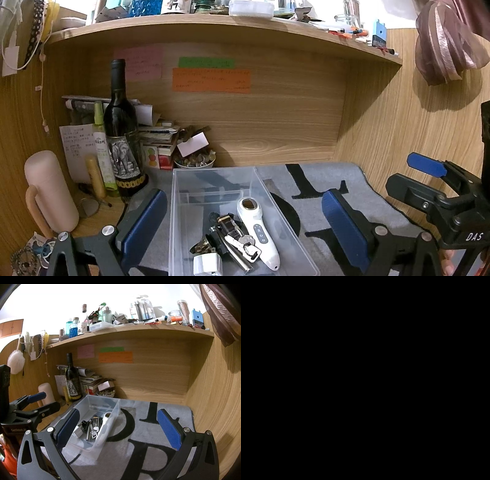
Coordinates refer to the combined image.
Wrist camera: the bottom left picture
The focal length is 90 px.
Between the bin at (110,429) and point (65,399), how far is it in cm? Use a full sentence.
The actual distance between point (65,399) and the bin at (110,429) is close to 41.4 cm.
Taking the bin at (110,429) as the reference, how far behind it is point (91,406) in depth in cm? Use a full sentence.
Behind the bin at (110,429), at a greater camera distance, sits point (91,406), by 13.0 cm.
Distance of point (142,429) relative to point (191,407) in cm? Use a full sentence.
The distance separating point (191,407) and point (142,429) is roughly 25.6 cm.
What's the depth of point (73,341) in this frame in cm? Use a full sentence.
Point (73,341) is at a depth of 32.7 cm.
